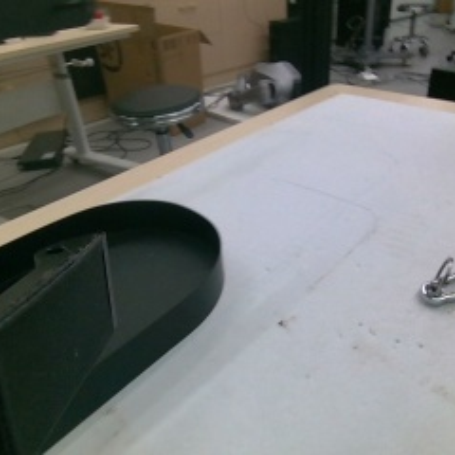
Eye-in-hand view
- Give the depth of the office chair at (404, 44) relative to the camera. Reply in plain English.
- Measured from the camera, the office chair at (404, 44) is 3890 millimetres away.
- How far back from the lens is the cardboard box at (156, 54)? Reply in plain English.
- The camera sees the cardboard box at (156, 54) at a depth of 2134 millimetres.
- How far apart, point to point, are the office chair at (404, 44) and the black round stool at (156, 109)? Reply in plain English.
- The distance separating the office chair at (404, 44) and the black round stool at (156, 109) is roughly 3352 millimetres.
